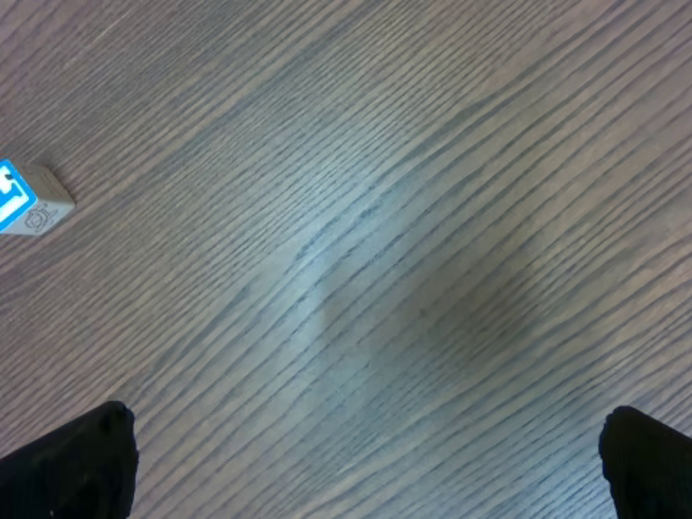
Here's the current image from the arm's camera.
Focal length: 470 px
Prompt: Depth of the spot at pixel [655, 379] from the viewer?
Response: Looks like 250 millimeters.

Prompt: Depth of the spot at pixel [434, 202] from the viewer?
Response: Looks like 263 millimeters.

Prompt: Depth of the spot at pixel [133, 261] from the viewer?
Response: Looks like 287 millimeters.

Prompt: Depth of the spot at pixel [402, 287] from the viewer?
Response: Looks like 266 millimeters.

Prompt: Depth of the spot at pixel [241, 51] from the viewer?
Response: Looks like 275 millimeters.

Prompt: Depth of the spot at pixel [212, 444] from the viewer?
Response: Looks like 284 millimeters.

